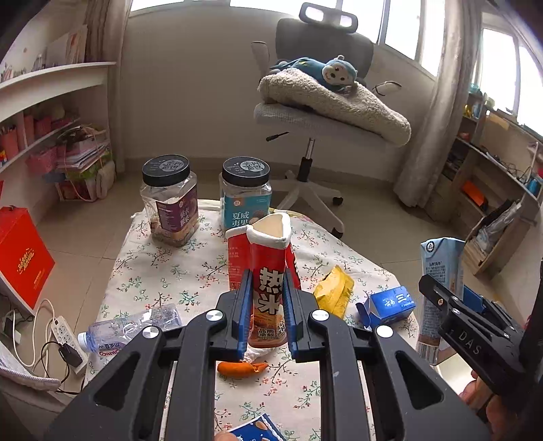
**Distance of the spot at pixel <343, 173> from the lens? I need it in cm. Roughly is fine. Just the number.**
140

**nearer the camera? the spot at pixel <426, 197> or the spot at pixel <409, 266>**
spot at pixel <409, 266>

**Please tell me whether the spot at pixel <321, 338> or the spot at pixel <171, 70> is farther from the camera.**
spot at pixel <171, 70>

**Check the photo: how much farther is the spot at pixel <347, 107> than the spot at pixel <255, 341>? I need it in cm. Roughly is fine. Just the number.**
42

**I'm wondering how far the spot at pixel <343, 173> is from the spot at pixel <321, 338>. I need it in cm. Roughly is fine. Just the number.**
149

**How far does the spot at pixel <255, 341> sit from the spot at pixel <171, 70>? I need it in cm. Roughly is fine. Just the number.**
130

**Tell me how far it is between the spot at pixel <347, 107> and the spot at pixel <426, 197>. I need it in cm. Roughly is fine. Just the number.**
124

